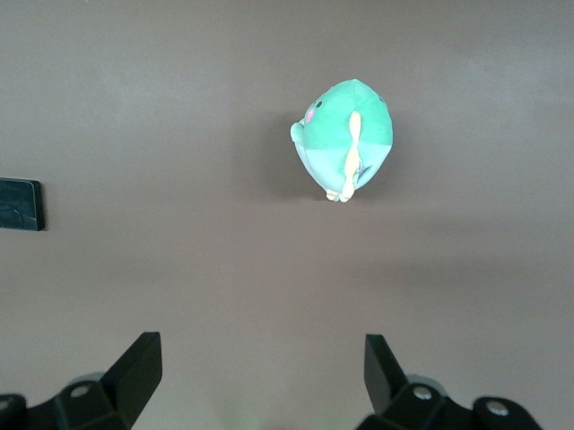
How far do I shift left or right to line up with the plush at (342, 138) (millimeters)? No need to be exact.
right 69 millimetres
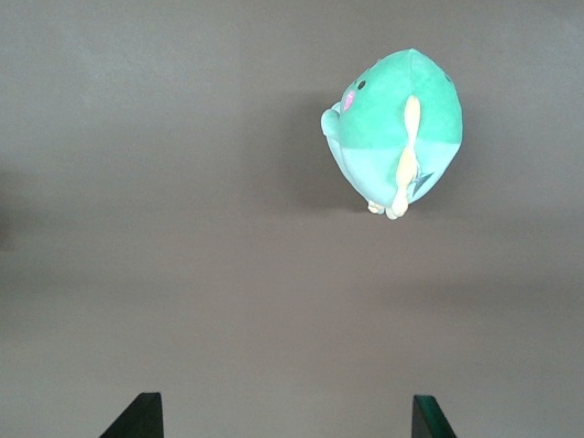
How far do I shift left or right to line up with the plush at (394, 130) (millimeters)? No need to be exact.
right 69 millimetres
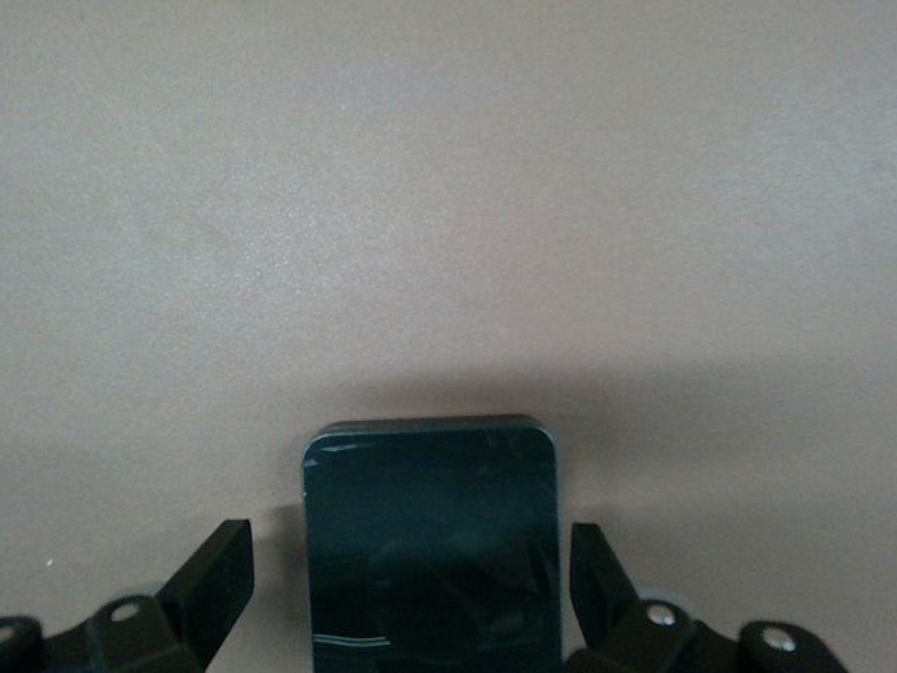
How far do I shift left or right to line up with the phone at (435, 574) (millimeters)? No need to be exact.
right 6 millimetres
